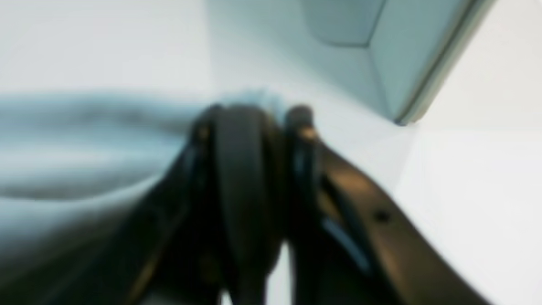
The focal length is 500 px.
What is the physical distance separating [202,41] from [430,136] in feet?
0.75

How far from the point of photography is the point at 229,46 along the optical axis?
0.48 meters

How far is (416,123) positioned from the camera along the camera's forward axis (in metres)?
0.46

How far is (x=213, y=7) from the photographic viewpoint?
1.661ft

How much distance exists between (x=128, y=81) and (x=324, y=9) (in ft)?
0.72

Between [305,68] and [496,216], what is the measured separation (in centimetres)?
21.5

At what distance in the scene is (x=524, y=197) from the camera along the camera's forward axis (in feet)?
1.44

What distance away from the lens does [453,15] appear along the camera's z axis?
0.35m

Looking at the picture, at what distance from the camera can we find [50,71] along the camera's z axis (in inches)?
16.83

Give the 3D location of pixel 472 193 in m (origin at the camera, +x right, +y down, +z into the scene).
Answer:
(0.173, 0.035, 0.430)

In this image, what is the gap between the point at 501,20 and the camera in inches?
22.49

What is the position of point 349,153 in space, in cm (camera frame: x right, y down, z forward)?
(6.8, 0.2, 43.2)

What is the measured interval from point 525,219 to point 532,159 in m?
0.07

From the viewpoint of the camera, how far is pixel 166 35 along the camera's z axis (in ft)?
1.56

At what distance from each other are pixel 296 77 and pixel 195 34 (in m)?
0.10

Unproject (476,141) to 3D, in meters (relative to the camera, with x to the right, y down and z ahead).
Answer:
(0.190, -0.010, 0.464)

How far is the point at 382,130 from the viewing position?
452 mm

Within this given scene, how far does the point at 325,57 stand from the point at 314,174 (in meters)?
0.41
